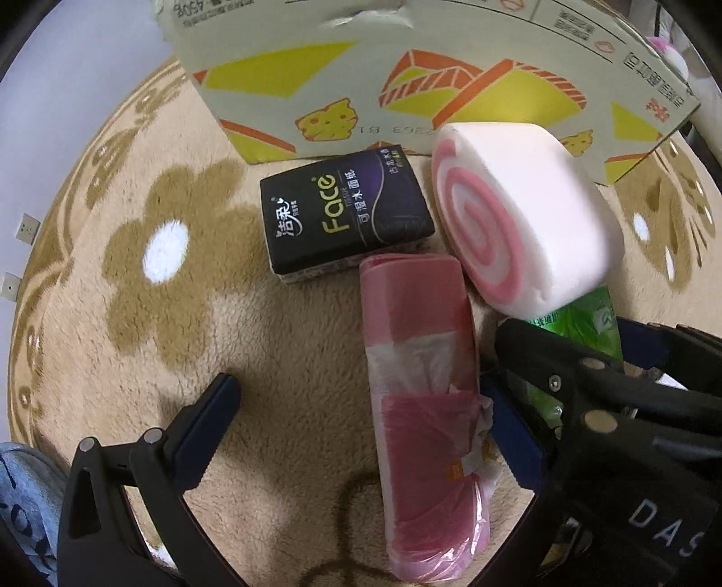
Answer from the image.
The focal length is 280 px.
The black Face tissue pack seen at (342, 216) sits 0.100 metres from the camera.
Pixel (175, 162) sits 0.138 metres from the camera.
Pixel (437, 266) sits 0.094 metres from the camera.
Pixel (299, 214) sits 0.101 metres from the camera.
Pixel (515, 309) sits 0.081 metres from the camera.
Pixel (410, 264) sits 0.095 metres from the camera.
